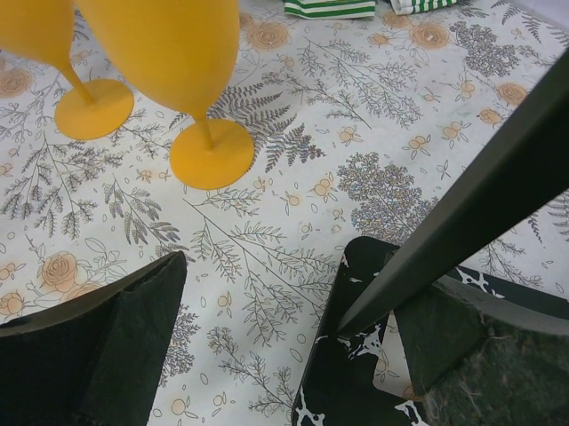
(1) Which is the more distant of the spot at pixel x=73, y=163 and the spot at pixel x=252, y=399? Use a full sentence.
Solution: Of the pair the spot at pixel x=73, y=163 and the spot at pixel x=252, y=399, the one farther out is the spot at pixel x=73, y=163.
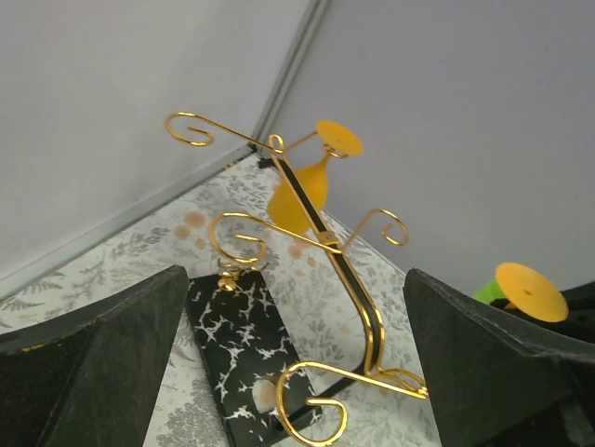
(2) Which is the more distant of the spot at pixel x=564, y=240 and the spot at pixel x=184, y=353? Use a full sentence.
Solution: Of the pair the spot at pixel x=564, y=240 and the spot at pixel x=184, y=353, the one farther out is the spot at pixel x=564, y=240.
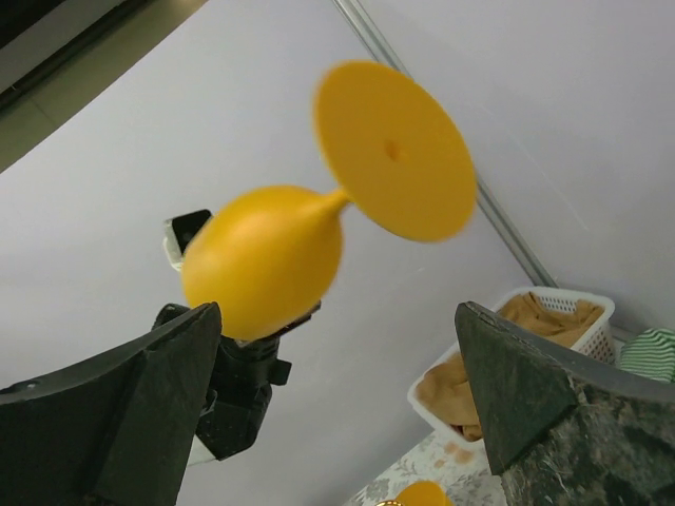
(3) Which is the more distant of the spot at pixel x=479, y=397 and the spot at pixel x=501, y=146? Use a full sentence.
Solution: Of the pair the spot at pixel x=479, y=397 and the spot at pixel x=501, y=146, the one farther out is the spot at pixel x=501, y=146.
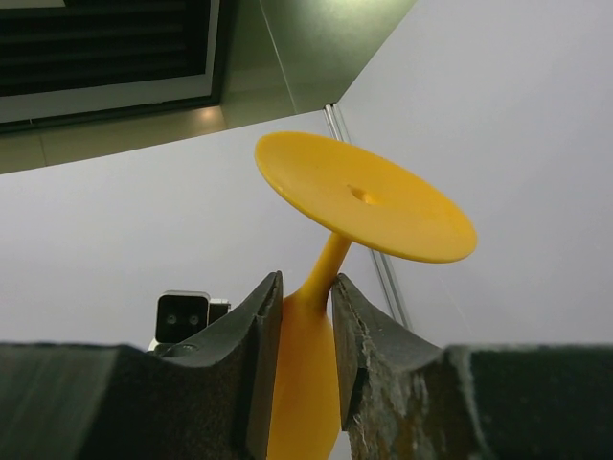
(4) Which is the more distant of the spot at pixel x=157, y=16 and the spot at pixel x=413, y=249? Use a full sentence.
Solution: Of the pair the spot at pixel x=157, y=16 and the spot at pixel x=413, y=249, the one farther out is the spot at pixel x=157, y=16.
